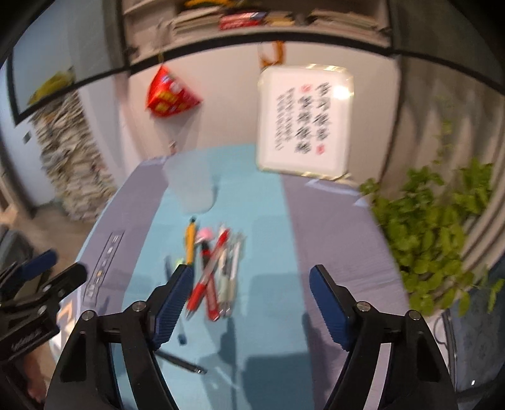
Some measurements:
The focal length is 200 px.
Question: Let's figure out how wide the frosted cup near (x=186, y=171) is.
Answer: 7.4 centimeters or so.

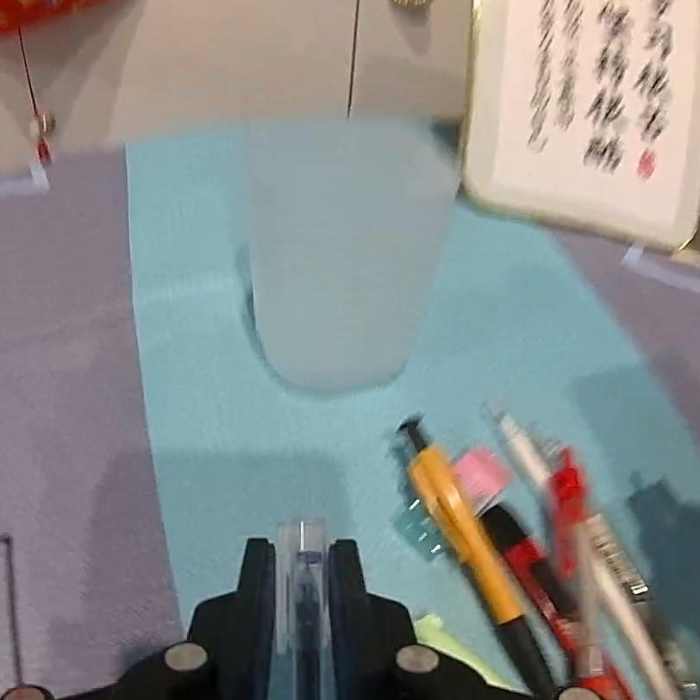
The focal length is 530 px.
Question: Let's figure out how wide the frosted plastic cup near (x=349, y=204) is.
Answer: 6.7 centimeters or so.

